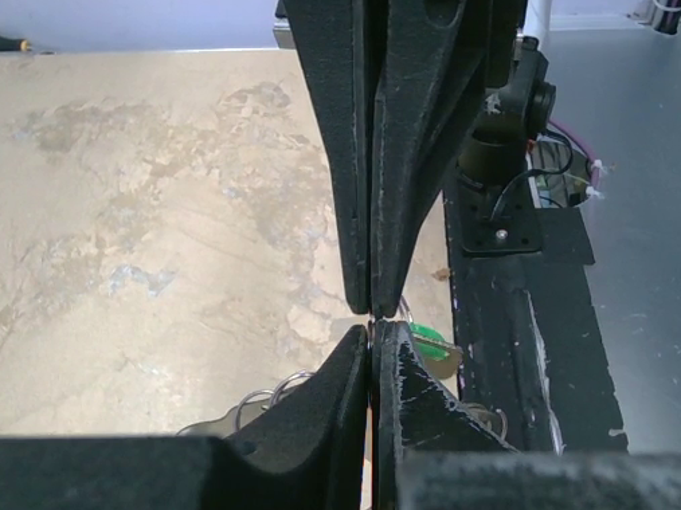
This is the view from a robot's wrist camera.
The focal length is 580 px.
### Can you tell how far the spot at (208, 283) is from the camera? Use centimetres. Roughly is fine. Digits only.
51

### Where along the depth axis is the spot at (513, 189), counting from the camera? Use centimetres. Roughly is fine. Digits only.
51

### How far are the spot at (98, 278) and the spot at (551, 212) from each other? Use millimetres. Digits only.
403

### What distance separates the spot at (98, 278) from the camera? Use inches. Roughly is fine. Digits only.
21

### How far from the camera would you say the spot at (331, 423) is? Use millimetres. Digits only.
85

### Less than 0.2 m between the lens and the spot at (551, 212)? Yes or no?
No.

